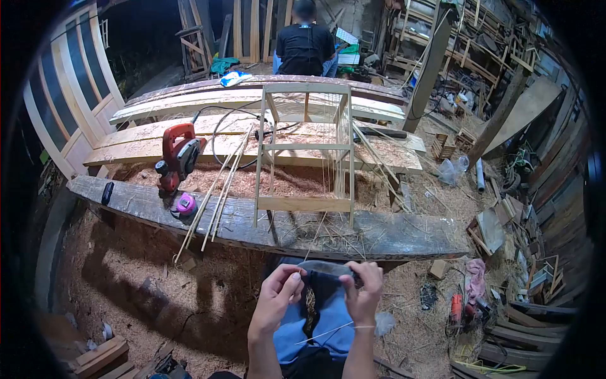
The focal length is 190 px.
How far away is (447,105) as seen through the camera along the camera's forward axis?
2.046 meters

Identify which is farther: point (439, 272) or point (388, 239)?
point (439, 272)

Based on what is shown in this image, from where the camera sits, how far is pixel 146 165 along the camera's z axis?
3.781 feet

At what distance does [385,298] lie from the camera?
0.847 m

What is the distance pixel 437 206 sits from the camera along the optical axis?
1.190 m

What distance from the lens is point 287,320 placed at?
0.420 meters

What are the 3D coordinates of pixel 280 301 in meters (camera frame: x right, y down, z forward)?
(-0.037, 0.172, 0.269)

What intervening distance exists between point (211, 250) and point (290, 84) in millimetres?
848

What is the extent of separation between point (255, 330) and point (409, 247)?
0.427 meters

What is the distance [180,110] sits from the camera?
2.851 ft

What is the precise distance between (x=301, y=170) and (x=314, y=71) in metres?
0.939

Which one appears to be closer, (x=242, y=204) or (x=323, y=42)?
(x=242, y=204)

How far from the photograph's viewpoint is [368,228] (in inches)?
19.14

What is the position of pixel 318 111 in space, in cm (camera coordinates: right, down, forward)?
(4.7, -26.2, 59.2)

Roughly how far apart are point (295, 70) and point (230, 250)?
1.417 meters

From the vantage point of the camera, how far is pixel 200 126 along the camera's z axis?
0.718m

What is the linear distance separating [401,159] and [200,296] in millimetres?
1120

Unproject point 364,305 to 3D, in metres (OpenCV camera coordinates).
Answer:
(0.110, 0.205, 0.296)

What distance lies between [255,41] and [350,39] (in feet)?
5.137

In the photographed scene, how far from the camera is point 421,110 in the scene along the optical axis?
3.541 feet

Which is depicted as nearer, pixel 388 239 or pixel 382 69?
pixel 388 239

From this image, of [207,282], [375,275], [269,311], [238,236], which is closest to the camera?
[269,311]

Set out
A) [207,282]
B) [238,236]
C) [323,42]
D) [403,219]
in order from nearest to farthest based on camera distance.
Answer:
[238,236] < [403,219] < [207,282] < [323,42]
